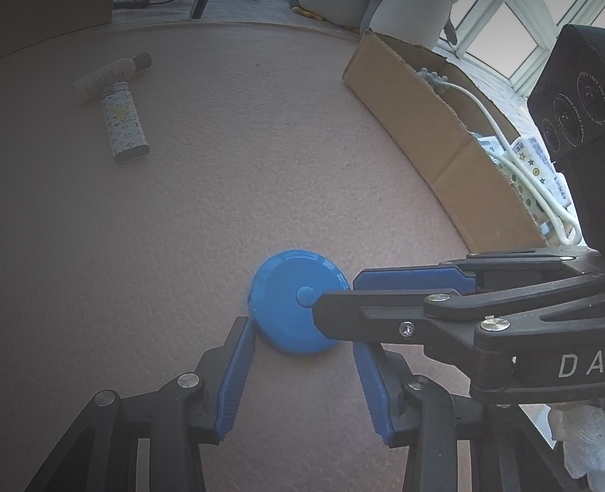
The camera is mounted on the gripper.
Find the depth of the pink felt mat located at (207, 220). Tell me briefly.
Its depth is about 5.7 inches.

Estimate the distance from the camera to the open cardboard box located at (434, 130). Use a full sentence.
The open cardboard box located at (434, 130) sits about 7.8 inches away.

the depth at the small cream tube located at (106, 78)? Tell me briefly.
6.0 inches or so.

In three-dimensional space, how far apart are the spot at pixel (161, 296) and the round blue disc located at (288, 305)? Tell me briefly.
Around 2.3 inches.

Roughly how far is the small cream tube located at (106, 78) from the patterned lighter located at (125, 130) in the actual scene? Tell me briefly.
About 2.7 inches.

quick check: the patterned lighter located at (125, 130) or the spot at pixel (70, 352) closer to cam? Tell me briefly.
That's the spot at pixel (70, 352).

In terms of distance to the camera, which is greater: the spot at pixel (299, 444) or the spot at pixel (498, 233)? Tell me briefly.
I'd go with the spot at pixel (498, 233).

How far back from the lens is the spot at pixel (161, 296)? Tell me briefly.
It's about 4.7 inches away.

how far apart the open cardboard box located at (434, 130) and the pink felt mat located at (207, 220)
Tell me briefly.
Estimated: 7.1 inches.

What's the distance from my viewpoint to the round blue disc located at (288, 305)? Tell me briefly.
It's roughly 4.9 inches from the lens.

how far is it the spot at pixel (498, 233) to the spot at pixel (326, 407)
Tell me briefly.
approx 6.6 inches

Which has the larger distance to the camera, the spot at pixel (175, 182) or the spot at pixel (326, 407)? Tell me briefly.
The spot at pixel (175, 182), by depth.

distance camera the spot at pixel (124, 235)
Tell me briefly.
Depth: 4.9 inches.

